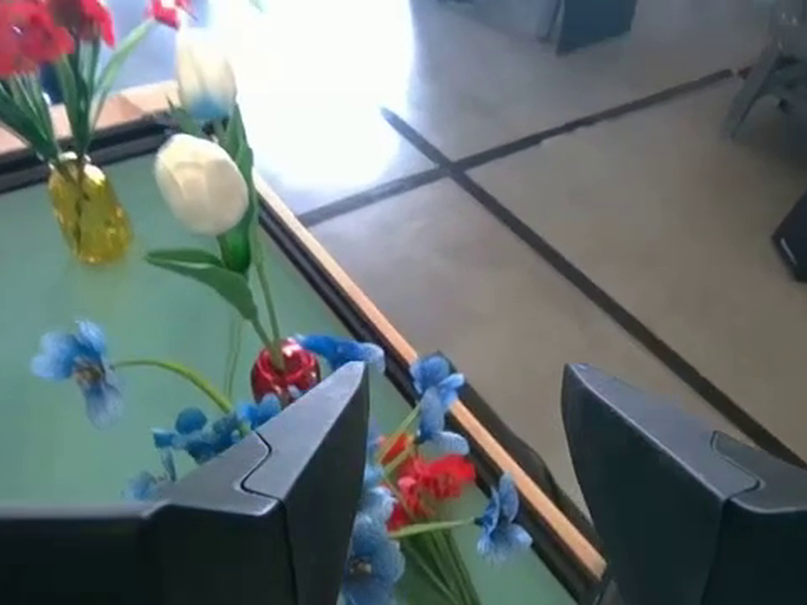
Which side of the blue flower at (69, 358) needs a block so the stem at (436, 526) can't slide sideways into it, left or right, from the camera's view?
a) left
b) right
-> b
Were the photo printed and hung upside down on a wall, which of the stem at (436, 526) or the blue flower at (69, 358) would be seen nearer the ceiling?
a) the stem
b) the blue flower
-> a
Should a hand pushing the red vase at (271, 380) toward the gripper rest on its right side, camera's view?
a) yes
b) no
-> b
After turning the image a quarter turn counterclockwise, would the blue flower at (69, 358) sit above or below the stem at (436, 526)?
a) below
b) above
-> a
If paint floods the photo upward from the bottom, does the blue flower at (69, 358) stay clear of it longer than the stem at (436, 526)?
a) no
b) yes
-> b
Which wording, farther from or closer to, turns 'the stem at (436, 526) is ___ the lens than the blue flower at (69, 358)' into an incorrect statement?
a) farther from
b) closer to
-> b
